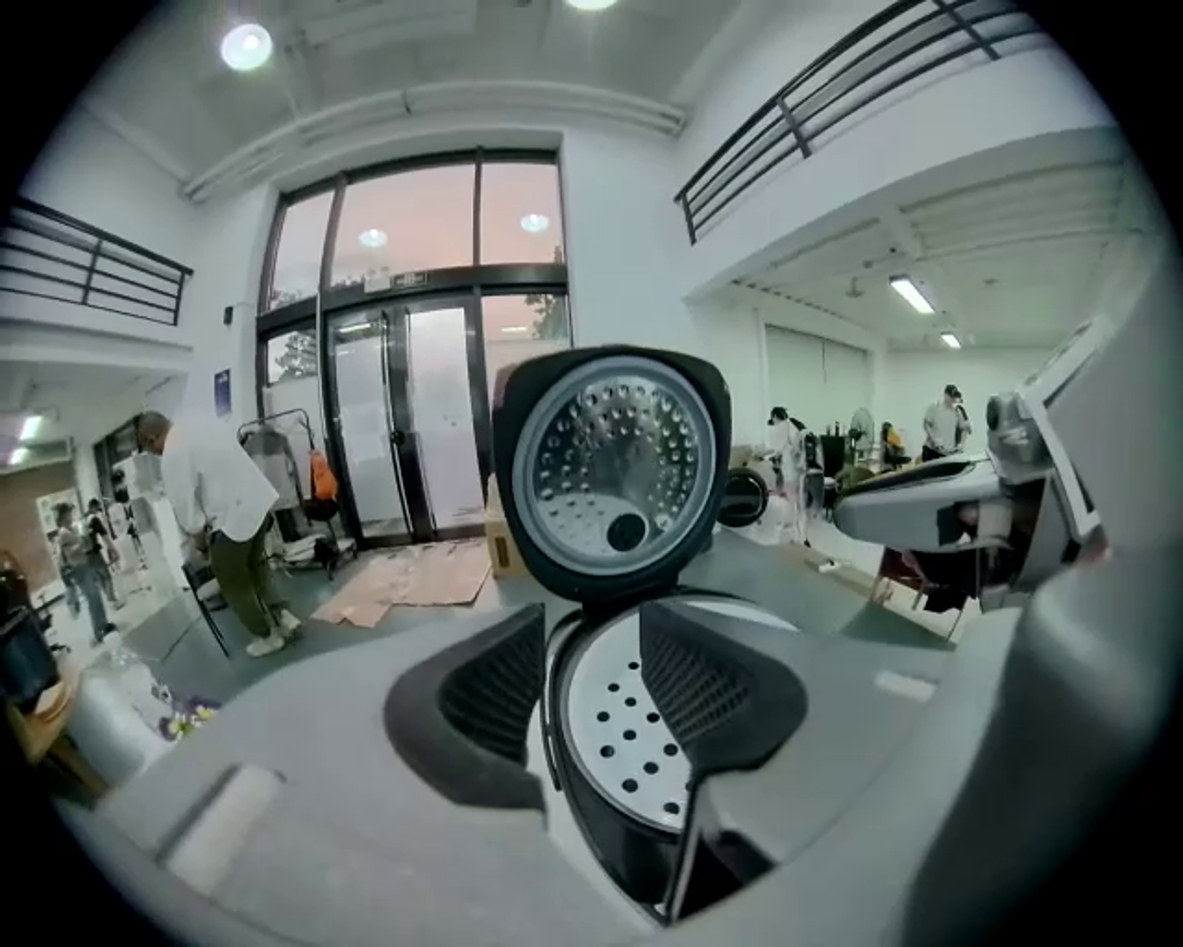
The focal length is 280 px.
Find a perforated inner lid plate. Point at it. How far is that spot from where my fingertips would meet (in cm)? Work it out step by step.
Where the fingertips would meet: pixel (606, 600), depth ~ 11.0 cm
Perforated inner lid plate: pixel (614, 459), depth ~ 26.4 cm
Forward = object depth - fingertip depth = 26.4 - 11.0 = 15.4 cm
Right of the fingertips ~ 1.8 cm
Down from the fingertips ~ -6.6 cm
Total distance = sqrt(forward**2 + right**2 + down**2) = sqrt(15.4**2 + 1.8**2 + (-6.6)**2) = 16.9 cm
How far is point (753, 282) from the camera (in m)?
2.614
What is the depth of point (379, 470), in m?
2.405
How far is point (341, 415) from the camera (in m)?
2.213
